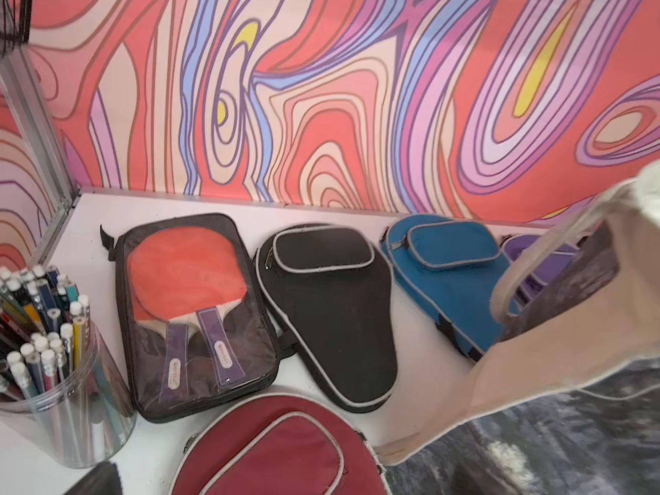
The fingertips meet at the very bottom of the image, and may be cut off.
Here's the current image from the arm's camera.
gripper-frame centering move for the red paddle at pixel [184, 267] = Left by 0.13 m, down by 0.09 m.
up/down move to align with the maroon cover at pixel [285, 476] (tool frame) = Down by 0.19 m.
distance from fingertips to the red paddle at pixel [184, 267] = 0.40 m.
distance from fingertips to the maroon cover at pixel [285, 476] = 0.24 m.
